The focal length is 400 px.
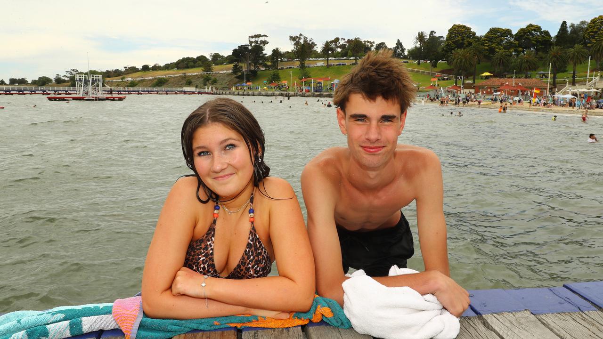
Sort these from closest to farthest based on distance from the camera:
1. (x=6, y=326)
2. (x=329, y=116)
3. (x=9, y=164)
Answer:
1. (x=6, y=326)
2. (x=9, y=164)
3. (x=329, y=116)

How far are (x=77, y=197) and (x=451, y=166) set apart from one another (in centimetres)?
1212

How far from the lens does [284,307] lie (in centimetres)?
222

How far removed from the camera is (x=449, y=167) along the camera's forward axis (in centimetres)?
1449

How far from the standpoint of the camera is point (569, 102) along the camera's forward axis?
143ft

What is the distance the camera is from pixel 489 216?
864 cm

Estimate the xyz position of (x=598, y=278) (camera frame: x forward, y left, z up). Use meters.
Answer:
(5.74, -4.29, -1.56)

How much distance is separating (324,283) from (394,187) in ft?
3.67

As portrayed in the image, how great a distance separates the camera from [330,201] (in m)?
2.88

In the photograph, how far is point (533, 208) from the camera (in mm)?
9148

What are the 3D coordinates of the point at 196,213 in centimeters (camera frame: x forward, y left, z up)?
(236, 62, -26)

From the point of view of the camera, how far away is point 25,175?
41.1ft

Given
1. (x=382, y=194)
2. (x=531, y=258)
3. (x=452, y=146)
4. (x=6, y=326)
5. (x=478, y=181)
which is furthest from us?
(x=452, y=146)

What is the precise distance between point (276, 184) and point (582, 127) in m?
31.3

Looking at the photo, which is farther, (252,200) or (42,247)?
(42,247)

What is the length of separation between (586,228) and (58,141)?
74.4 ft

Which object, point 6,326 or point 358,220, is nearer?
point 6,326

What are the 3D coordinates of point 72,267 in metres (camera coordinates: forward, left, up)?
(6.32, 3.63, -1.55)

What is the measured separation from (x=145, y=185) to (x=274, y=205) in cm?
1007

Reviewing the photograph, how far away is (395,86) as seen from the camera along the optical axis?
111 inches

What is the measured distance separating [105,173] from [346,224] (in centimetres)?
1162

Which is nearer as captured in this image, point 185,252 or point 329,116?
point 185,252

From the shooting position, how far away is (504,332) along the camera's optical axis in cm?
224
